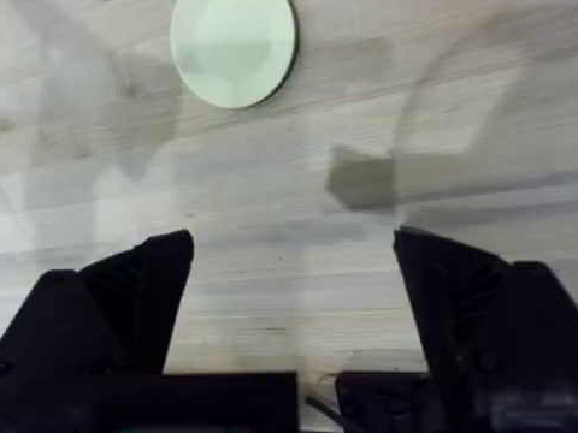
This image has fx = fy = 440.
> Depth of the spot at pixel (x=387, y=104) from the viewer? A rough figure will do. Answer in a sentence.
Seen from the camera, the spot at pixel (x=387, y=104) lies at a depth of 35 centimeters.
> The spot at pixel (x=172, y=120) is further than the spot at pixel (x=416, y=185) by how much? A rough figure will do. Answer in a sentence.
Depth-wise, the spot at pixel (x=172, y=120) exceeds the spot at pixel (x=416, y=185) by 6 centimeters.
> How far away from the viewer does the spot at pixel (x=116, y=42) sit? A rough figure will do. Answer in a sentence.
From the look of it, the spot at pixel (x=116, y=42) is 41 centimeters from the camera.
